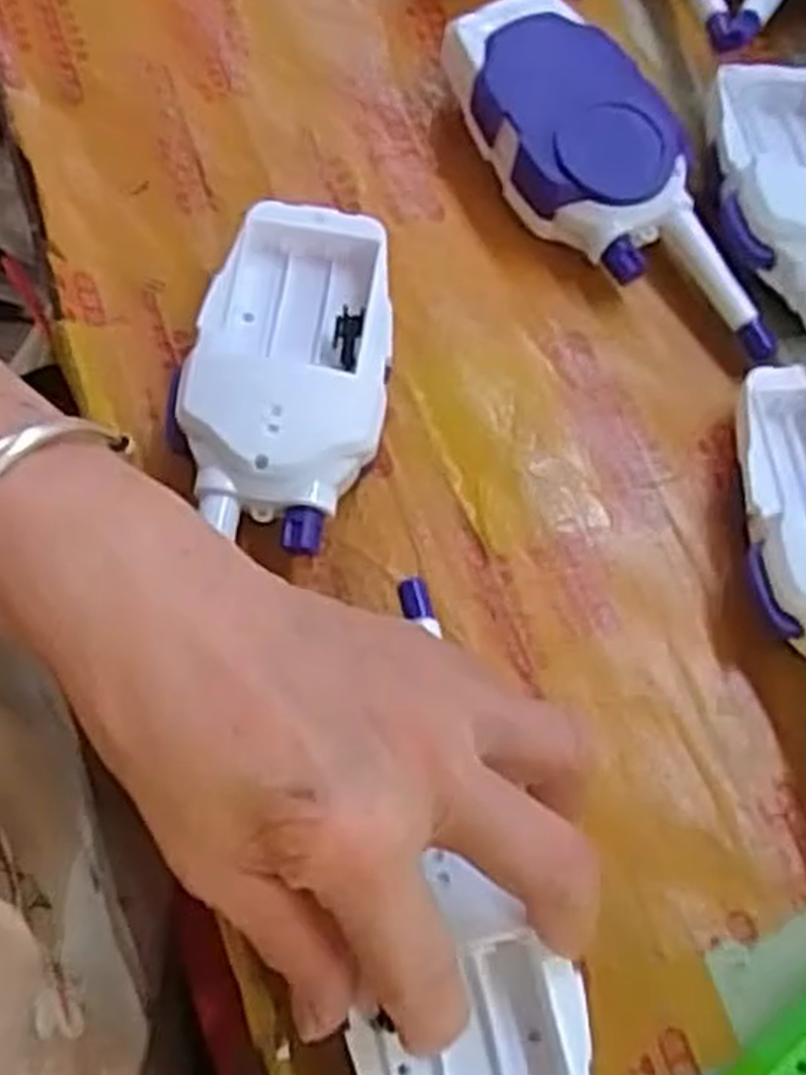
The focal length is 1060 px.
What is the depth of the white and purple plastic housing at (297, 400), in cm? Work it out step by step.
Endpoints: (302, 204), (233, 539)
Real span ≈ 11.4 cm
Span in pixels = √((302 - 233)² + (539 - 204)²) = 342 px
Depth = focal length × real span / span in pixels = 1060 × 11.4 / 342 = 35.3 cm
